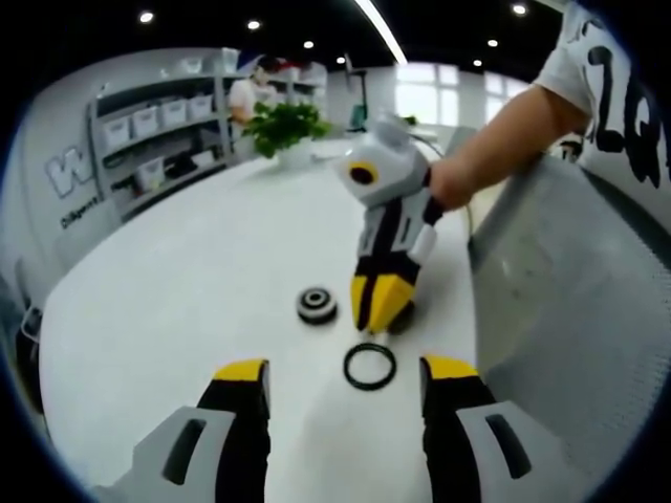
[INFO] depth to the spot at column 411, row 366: 17 cm
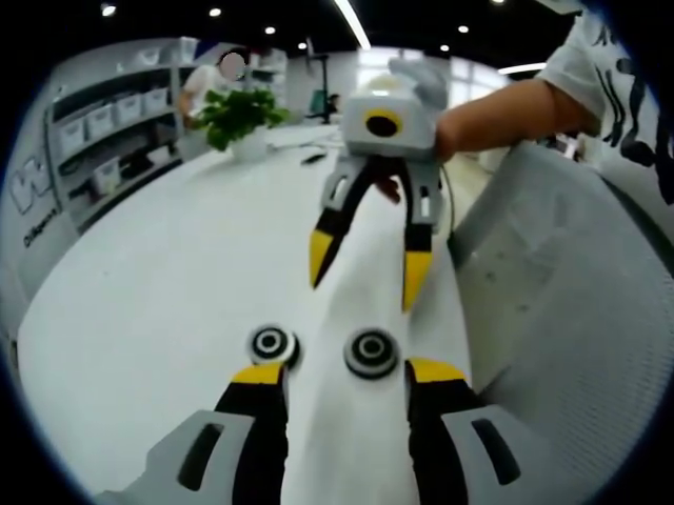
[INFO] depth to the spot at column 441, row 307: 21 cm
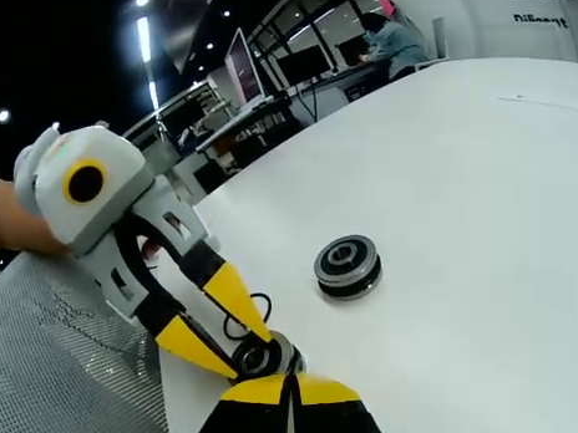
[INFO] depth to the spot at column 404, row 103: 46 cm
